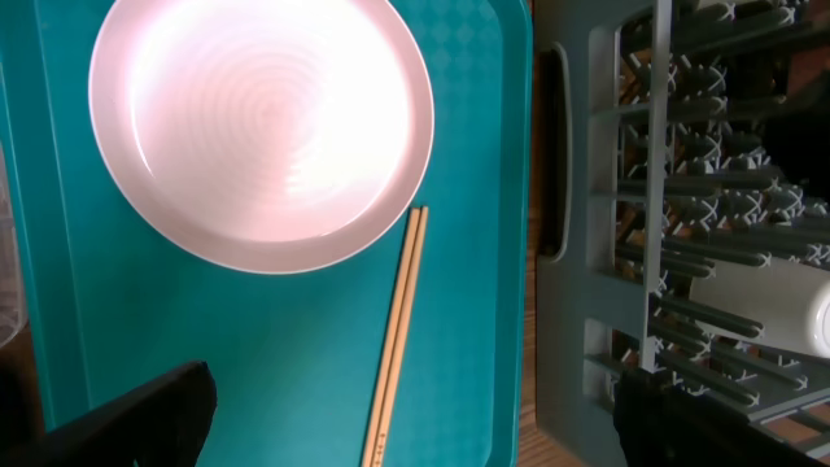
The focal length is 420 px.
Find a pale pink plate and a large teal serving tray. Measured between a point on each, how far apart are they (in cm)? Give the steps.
Pale pink plate: at (261, 96), depth ≈ 25.1 cm
Large teal serving tray: at (139, 310), depth ≈ 24.9 cm
Offset in the image plane ≈ 14.7 cm
Depth offset = 25.1 − 24.9 = 0.2 cm
Straight-line distance = √(offset in the image plane² + depth offset²) = √(14.7² + 0.2²) = 14.7 cm
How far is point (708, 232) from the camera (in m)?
0.370
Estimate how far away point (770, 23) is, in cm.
26.7
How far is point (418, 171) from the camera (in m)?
0.271
